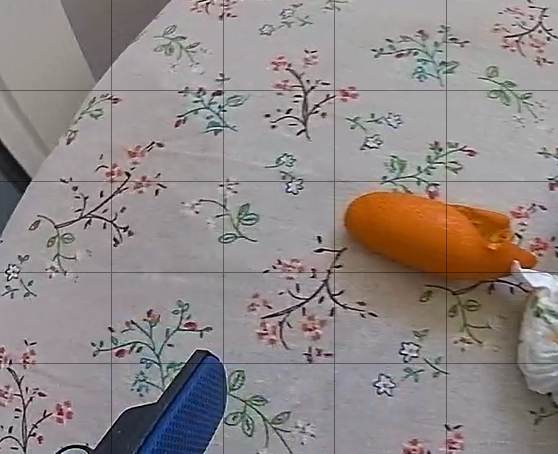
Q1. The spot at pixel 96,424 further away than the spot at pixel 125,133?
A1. No.

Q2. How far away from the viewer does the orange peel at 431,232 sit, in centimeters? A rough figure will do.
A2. It's roughly 21 centimeters from the lens.

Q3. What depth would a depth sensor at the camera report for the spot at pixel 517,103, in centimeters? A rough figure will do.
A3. I'd say 26 centimeters.

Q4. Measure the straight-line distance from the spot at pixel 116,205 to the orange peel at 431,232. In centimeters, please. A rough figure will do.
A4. It comes to 16 centimeters.

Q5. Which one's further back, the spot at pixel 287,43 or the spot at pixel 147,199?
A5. The spot at pixel 287,43.

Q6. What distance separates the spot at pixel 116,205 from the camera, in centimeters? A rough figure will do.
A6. Roughly 25 centimeters.

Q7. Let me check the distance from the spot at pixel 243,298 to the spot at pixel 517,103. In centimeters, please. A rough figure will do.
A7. roughly 18 centimeters

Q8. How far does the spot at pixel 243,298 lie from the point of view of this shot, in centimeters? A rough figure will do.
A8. About 22 centimeters from the camera.

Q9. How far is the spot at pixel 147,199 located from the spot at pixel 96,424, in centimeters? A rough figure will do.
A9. It comes to 11 centimeters.

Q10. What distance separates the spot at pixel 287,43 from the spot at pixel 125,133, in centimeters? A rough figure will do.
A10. About 11 centimeters, straight-line.

